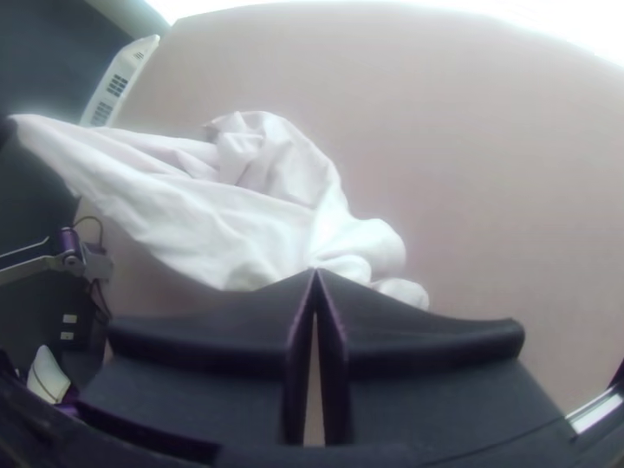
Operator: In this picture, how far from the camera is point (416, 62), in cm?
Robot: 34.5 cm
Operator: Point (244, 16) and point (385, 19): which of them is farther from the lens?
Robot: point (244, 16)
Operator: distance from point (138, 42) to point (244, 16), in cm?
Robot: 54.1 cm
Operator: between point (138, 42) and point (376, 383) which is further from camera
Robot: point (138, 42)
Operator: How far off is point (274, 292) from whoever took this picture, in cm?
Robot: 7.6 cm
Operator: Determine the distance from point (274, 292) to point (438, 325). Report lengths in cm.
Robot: 4.2 cm
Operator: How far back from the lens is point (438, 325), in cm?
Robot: 5.0 cm
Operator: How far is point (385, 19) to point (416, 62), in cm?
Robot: 11.5 cm
